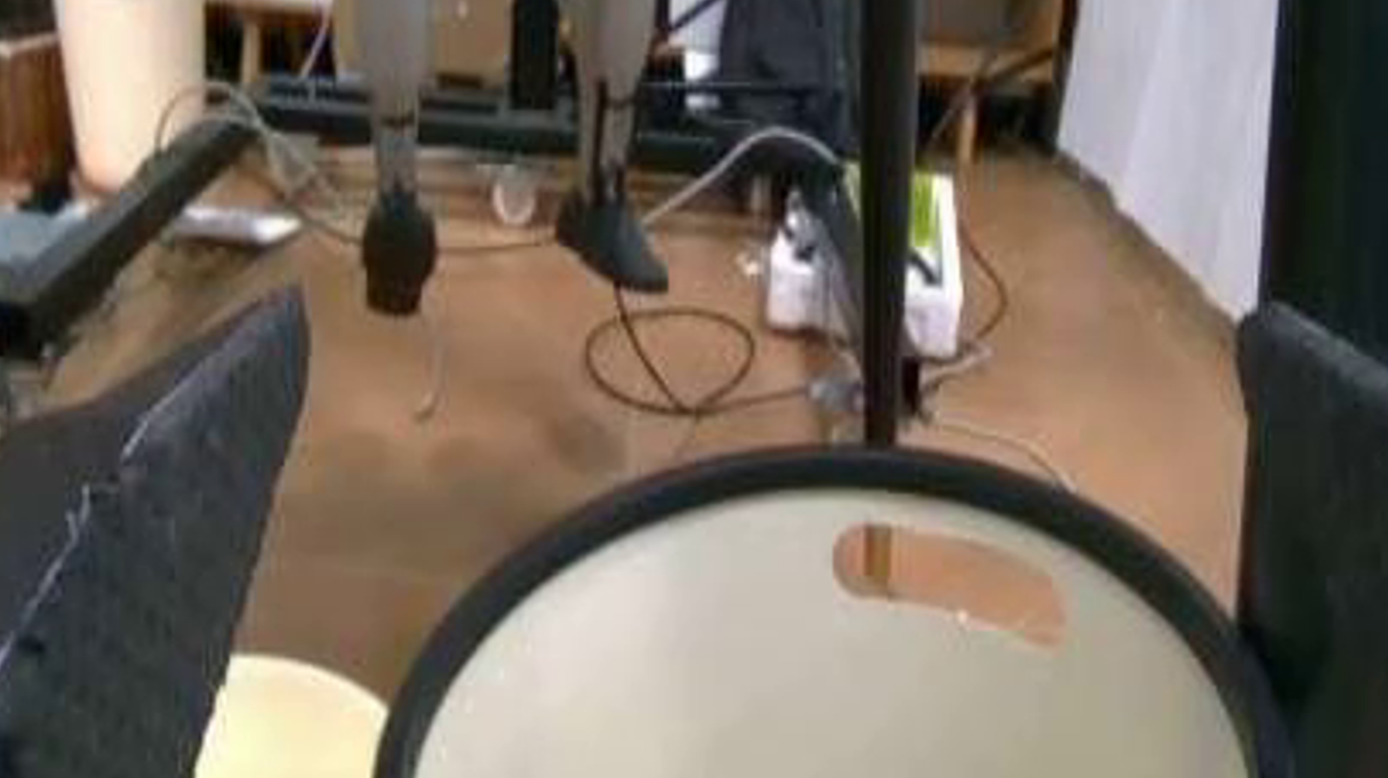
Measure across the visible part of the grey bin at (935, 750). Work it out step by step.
Physical span ≈ 22.5 cm
Opposite edges: (378, 754), (1279, 748)
Span in pixels = √((1279 - 378)² + (754 - 748)²) = 901 px
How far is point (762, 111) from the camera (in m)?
2.03
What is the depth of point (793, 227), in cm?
173.0
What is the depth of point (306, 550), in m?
1.16
